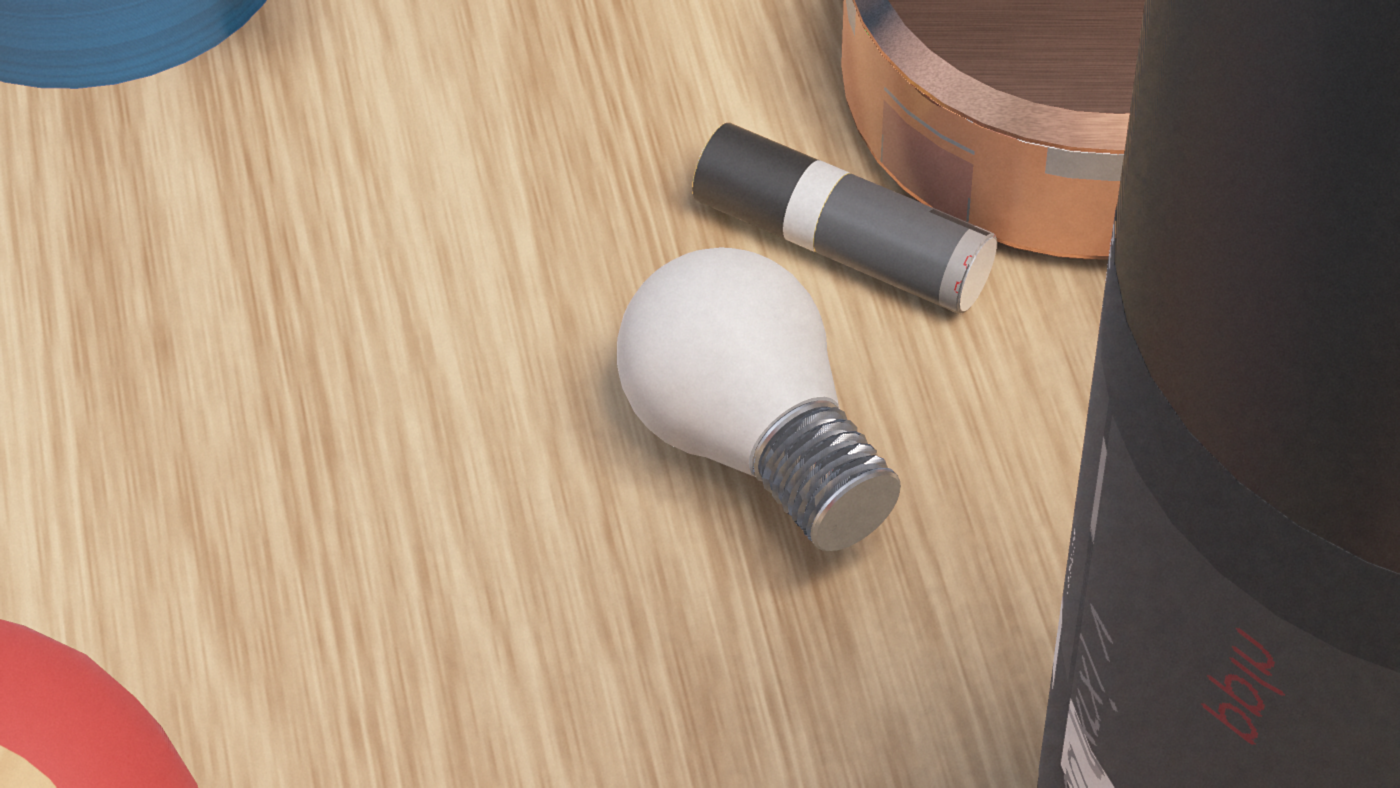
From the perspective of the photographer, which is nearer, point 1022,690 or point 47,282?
point 1022,690

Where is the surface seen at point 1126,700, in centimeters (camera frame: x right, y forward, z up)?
(4.9, 38.2, -3.5)

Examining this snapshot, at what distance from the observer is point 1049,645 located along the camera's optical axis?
1.661 feet

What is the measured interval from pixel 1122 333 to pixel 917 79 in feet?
0.63

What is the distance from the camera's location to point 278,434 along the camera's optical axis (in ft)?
1.75

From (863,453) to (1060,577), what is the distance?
0.04 metres

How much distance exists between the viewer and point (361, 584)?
514 mm

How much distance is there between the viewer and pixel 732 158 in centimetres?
54.9

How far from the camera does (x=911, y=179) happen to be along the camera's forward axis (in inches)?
21.78

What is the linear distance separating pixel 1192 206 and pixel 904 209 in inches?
8.83

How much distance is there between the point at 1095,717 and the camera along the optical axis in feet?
1.29

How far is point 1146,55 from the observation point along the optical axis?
0.32 meters

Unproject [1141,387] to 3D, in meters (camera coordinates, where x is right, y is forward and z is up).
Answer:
(0.046, 0.346, 0.001)

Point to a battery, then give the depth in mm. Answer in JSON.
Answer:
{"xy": [844, 217], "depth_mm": 542}

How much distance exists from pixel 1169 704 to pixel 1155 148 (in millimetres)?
76

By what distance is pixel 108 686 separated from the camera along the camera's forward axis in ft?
1.43

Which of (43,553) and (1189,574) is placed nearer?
(1189,574)

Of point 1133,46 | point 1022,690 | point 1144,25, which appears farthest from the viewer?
point 1133,46
